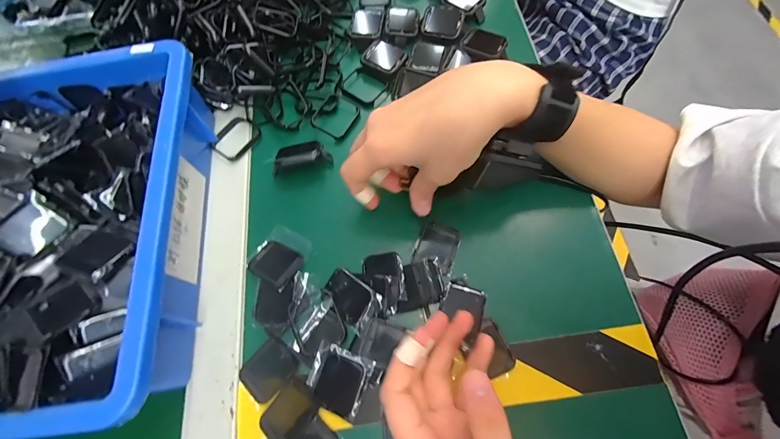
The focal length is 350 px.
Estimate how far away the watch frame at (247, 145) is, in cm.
34.0
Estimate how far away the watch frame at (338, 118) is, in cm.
34.1
